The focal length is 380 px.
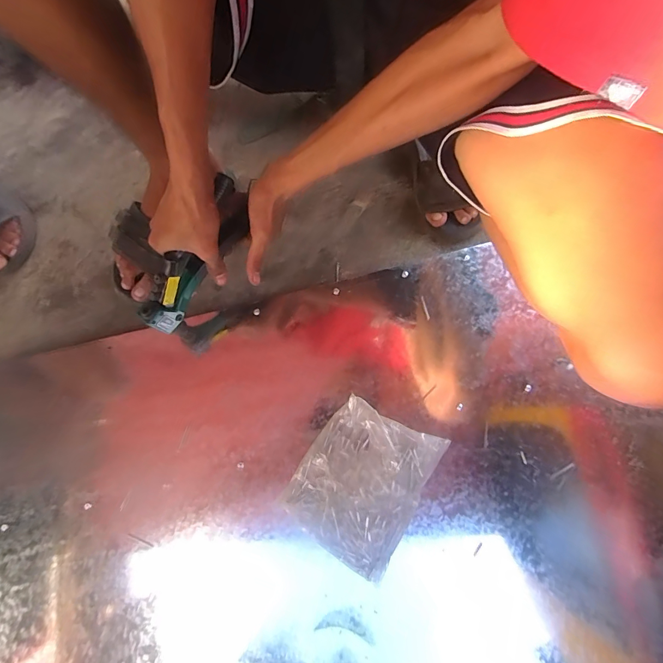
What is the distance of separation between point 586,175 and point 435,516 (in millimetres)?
401

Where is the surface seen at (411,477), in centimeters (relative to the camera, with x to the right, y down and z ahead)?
(10.2, 18.6, 48.7)

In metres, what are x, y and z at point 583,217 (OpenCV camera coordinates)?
(0.179, -0.081, 0.273)

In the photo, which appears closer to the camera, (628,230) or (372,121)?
(628,230)

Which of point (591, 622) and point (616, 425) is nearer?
point (591, 622)

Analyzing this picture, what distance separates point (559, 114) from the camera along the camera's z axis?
28.5 centimetres

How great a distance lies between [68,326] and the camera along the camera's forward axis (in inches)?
22.98

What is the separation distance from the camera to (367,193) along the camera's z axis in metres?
0.63

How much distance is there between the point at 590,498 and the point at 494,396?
163mm

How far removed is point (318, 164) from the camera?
0.40 metres

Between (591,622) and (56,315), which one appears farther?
(56,315)

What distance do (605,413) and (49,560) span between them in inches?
28.45

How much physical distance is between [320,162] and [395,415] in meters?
0.32

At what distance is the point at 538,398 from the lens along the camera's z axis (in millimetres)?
510

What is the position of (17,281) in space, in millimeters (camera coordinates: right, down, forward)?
(-492, -79, 601)

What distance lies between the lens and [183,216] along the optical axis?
40.4 centimetres

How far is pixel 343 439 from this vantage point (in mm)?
497

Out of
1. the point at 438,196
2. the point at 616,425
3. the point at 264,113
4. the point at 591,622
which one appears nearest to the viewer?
the point at 591,622

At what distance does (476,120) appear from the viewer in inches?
12.65

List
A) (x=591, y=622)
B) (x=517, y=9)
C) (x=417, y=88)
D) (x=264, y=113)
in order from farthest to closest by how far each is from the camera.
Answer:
(x=264, y=113)
(x=591, y=622)
(x=417, y=88)
(x=517, y=9)

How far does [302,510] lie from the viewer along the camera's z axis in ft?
1.56

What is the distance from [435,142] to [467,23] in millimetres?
88

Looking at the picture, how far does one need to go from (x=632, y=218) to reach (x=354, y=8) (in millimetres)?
288
